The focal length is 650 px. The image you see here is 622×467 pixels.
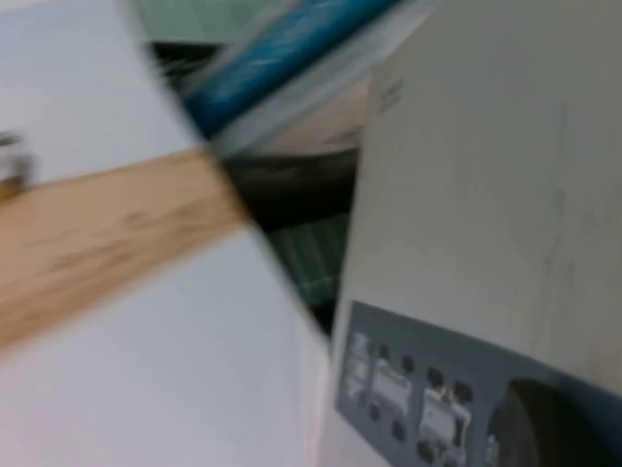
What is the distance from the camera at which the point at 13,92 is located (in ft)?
0.95

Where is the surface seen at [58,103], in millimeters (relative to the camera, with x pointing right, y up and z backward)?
(-116, 60, -300)

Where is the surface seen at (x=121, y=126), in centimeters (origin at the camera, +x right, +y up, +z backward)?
(-9.2, 5.2, -31.5)

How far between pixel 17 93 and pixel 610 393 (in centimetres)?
27.2

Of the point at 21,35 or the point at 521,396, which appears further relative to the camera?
the point at 21,35

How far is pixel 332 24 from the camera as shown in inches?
12.26

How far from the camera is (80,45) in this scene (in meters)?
0.32

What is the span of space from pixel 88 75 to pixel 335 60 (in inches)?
4.71

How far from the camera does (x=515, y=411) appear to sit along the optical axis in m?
0.11

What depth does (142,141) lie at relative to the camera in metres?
0.32

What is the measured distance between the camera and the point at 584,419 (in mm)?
97

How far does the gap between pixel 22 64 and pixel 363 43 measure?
156 millimetres

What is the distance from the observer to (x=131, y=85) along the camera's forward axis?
0.33 meters

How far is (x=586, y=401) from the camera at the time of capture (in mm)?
101

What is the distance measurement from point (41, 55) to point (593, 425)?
0.950 feet

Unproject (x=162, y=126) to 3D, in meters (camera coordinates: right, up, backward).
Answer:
(-0.075, 0.054, -0.330)

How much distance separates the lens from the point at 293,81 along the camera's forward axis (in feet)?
1.09

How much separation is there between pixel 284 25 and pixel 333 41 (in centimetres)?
2.8

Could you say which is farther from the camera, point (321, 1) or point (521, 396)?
point (321, 1)

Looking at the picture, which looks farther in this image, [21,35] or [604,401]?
[21,35]

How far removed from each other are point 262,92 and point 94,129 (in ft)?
0.29
